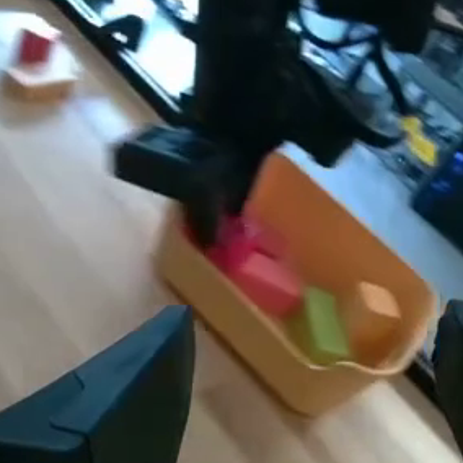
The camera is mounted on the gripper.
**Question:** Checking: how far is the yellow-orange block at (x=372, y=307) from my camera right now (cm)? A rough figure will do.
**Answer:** 39

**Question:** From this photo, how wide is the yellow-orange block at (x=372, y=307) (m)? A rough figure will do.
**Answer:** 0.04

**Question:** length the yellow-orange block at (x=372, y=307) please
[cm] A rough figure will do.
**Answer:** 6

